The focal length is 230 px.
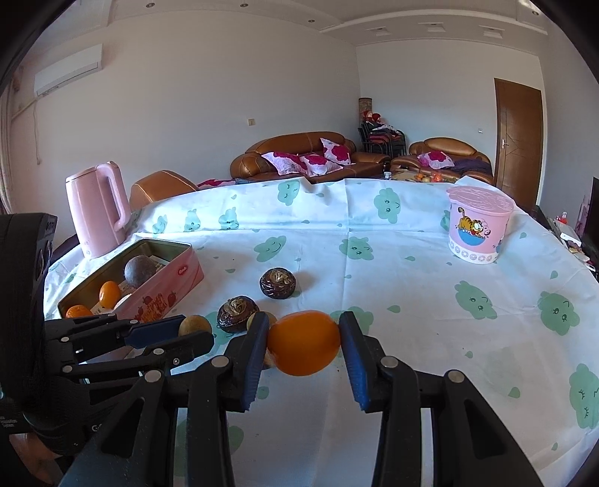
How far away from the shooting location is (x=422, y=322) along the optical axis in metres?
0.19

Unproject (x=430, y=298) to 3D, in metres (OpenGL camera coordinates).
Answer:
(0.134, -0.042, -0.211)

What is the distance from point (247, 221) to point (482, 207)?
1.222 feet

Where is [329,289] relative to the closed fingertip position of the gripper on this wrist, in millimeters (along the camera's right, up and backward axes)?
(28, 3, -114)

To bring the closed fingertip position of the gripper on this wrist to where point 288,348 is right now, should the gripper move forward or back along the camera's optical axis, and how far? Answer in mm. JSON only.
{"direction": "back", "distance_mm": 24}

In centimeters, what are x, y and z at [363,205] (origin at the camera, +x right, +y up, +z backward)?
(9.9, 8.6, -35.9)

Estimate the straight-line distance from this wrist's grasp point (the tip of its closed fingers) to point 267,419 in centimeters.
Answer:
7.9

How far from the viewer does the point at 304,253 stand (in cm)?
31.1

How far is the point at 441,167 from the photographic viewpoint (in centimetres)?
251.6

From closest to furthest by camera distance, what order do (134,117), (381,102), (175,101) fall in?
(134,117) → (175,101) → (381,102)

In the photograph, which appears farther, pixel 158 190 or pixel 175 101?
pixel 175 101

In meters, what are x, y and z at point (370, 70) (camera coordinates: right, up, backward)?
(1.287, 3.562, -3.148)

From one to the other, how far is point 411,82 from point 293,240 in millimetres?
4335

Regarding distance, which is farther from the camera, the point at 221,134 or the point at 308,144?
the point at 308,144

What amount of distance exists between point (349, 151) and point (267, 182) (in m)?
3.16

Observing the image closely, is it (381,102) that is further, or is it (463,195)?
(381,102)

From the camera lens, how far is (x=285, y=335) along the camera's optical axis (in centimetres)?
10.8

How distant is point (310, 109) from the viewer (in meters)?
2.94

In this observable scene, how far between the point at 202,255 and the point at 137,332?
0.22 meters

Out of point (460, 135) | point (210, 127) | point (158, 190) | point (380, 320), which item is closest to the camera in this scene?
point (380, 320)

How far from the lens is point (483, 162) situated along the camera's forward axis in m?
2.24

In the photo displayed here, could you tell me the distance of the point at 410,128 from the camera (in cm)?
324.6

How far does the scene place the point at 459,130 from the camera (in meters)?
2.66

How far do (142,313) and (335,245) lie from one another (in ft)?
0.86

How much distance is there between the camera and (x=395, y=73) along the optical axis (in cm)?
286.9

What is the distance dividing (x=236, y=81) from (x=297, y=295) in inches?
114.92

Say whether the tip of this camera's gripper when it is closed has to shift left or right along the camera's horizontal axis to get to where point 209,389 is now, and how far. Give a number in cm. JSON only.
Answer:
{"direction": "left", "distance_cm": 3.0}
